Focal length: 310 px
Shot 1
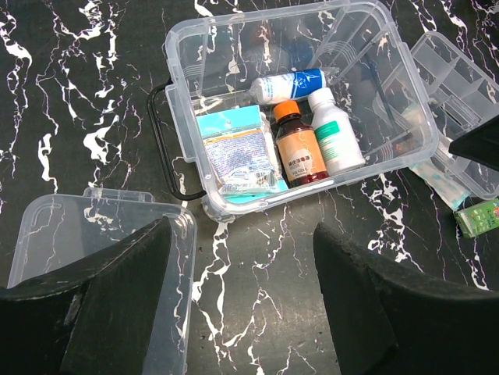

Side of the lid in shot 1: left.
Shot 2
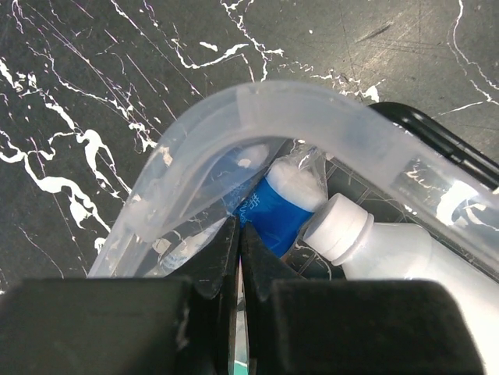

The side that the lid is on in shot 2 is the right.
